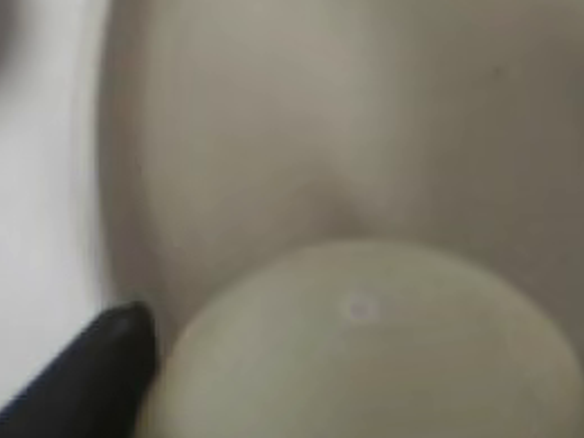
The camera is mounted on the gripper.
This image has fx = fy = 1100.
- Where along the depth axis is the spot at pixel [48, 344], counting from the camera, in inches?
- 8.9in
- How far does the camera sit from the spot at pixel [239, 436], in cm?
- 10.7cm
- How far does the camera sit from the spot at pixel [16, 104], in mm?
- 217mm
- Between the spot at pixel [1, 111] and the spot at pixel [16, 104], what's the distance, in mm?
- 3mm
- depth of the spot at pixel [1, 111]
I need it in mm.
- 217mm
